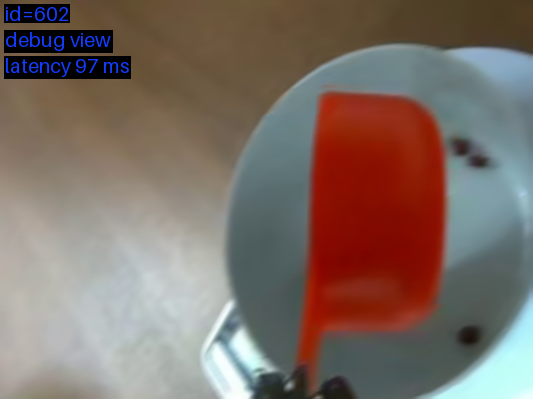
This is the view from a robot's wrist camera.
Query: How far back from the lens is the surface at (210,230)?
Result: 34.9 centimetres
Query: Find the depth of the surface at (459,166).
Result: 20.1 centimetres
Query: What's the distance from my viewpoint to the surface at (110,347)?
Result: 39.1 centimetres
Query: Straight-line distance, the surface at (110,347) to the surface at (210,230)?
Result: 11.9 centimetres
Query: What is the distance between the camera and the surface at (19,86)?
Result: 57.0 centimetres
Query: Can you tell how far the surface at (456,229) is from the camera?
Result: 19.8 centimetres
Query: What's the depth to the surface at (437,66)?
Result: 17.5 centimetres
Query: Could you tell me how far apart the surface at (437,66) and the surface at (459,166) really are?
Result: 4.4 centimetres
